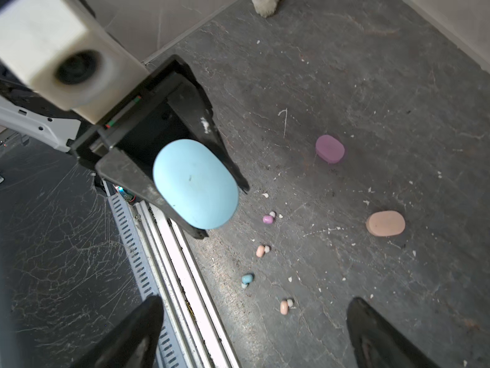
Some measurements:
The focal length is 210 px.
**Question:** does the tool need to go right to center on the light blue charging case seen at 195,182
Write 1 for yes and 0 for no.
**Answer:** 0

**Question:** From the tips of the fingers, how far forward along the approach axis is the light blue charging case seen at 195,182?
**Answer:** 5.4 centimeters.

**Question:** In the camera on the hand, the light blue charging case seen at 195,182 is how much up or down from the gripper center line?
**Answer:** 3.3 centimeters up.

